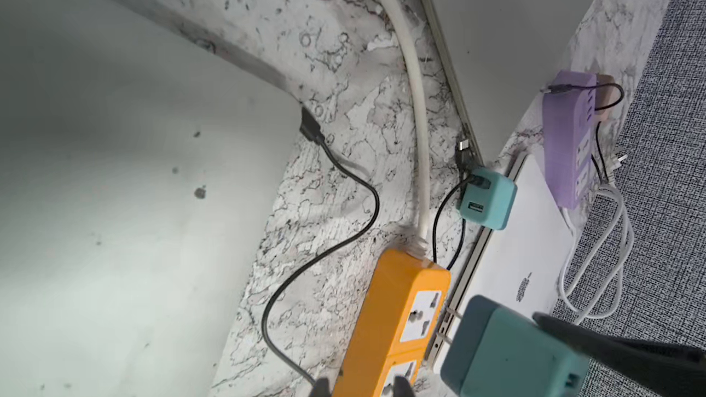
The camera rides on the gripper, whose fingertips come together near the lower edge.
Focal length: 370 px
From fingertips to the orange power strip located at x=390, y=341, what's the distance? Around 14 cm, I'd say.
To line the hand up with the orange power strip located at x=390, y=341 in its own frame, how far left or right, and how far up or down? Move 2 cm right and 9 cm down.
